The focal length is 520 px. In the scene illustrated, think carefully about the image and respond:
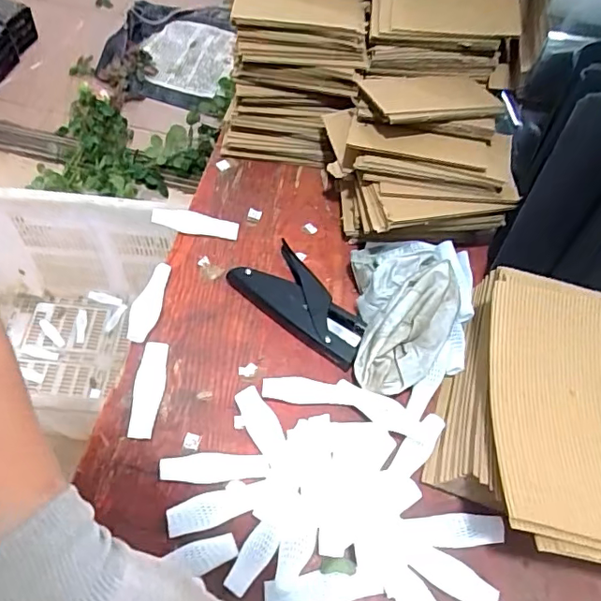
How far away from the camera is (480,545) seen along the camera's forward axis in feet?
1.414

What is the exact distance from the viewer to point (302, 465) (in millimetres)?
449

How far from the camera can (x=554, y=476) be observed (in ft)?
1.215

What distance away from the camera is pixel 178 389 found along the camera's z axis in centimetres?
49.1

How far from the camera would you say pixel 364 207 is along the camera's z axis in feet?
1.782

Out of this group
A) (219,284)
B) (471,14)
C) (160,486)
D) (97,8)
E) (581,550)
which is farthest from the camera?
(97,8)

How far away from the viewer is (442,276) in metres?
0.505

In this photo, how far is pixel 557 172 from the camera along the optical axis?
46.4cm

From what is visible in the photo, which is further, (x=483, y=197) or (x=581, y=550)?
(x=483, y=197)

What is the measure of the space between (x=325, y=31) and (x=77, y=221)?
87.0cm

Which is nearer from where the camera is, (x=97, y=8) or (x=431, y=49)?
(x=431, y=49)

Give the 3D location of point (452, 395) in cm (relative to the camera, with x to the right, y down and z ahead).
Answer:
(14.5, 9.1, 50.0)

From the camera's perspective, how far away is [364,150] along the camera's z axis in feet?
1.734

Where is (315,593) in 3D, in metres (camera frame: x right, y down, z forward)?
(0.011, 0.226, 0.405)

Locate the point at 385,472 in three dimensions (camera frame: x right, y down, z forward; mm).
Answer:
(73, 149, 453)

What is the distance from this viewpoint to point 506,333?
1.456ft

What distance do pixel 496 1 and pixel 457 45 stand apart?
0.318ft

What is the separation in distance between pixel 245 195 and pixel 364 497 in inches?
14.30

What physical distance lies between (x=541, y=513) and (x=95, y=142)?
173.2 centimetres

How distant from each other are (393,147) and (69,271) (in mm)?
1114

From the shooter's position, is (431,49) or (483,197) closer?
(483,197)

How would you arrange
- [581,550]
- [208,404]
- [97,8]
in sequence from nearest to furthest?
[581,550]
[208,404]
[97,8]

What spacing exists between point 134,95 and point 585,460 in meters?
1.927
